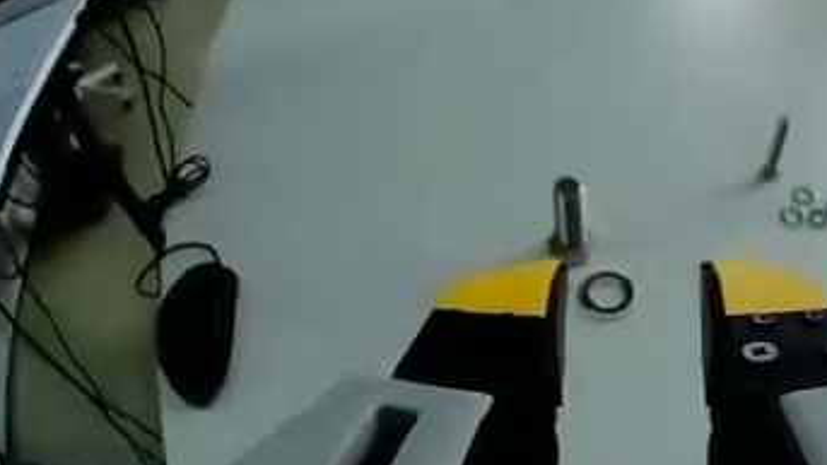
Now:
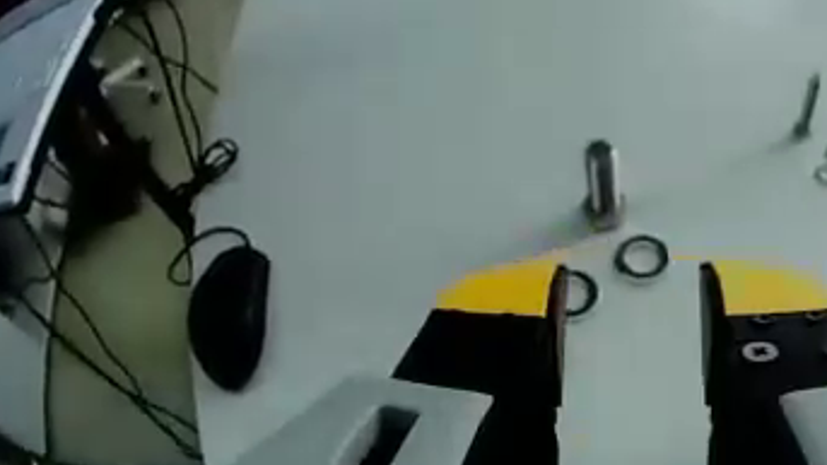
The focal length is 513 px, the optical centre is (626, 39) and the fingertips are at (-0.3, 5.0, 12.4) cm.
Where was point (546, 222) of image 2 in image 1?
[511, 254]
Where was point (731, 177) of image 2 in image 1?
[698, 216]
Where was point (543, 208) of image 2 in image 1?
[508, 241]
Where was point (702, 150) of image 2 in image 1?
[670, 189]
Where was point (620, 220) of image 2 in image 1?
[587, 256]
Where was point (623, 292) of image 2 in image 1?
[588, 326]
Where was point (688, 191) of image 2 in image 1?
[655, 229]
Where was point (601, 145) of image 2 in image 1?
[570, 182]
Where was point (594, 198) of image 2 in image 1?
[561, 233]
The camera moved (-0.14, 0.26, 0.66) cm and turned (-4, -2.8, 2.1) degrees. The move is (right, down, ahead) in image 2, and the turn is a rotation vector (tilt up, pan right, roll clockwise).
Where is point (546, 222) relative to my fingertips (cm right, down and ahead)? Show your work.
In image 1: (511, 254)
Lens distortion: too large to triangulate
Depth ≈ 33.0 cm
Right of the camera ≈ -5.4 cm
Down from the camera ≈ 12.4 cm
From the fingertips = (right, down, depth) - fingertips = (-5.4, 12.4, 33.0) - (-0.3, 5.0, 12.4) = (-5.1, 7.4, 20.6) cm
If I closed now, would that point be between the fingertips? no
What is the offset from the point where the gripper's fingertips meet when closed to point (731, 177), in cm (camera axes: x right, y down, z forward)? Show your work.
In image 1: (698, 216)
Lens distortion: small
With the camera's turn undone = (698, 216) rotated by (4, 2.8, -2.1) degrees = (728, 175)
Shift in x = 728 - 731 = -3 px, too small to triangulate
Depth ≈ 35.8 cm
Right of the camera ≈ 7.7 cm
Down from the camera ≈ 10.0 cm
From the fingertips = (right, down, depth) - fingertips = (7.7, 10.0, 35.8) - (-0.3, 5.0, 12.4) = (8.0, 5.0, 23.4) cm
If I closed now, would that point be between the fingertips? no
